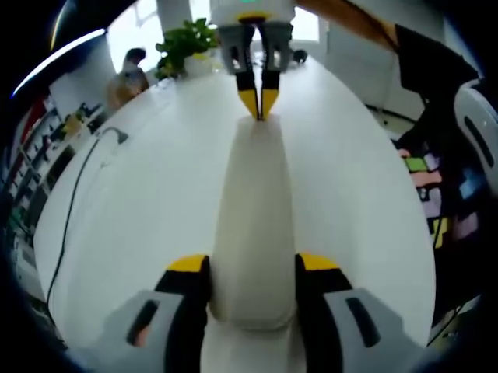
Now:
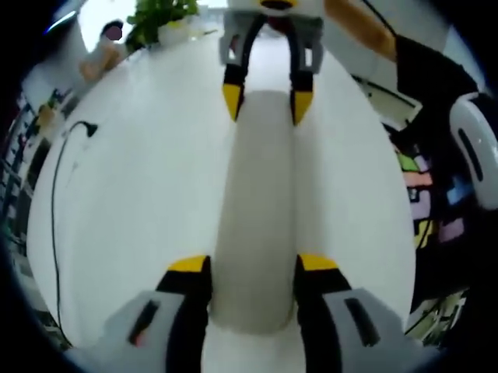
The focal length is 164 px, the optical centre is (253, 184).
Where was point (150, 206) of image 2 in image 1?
[165, 199]
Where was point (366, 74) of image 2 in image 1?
[380, 101]
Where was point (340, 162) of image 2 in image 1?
[343, 165]
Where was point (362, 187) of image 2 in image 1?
[366, 187]
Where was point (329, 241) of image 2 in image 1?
[332, 234]
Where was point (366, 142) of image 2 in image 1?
[370, 149]
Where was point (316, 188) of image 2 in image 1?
[318, 187]
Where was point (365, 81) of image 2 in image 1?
[380, 110]
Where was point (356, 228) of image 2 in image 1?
[362, 224]
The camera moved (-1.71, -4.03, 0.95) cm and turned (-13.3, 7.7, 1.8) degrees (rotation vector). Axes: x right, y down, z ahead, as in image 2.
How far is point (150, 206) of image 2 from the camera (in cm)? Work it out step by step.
Match in image 1: (165, 199)
Lens distortion: too large to triangulate
Estimated depth ≈ 14.9 cm
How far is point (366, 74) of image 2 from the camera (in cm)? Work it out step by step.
Match in image 1: (380, 101)
Lens distortion: too large to triangulate
Estimated depth ≈ 143.9 cm
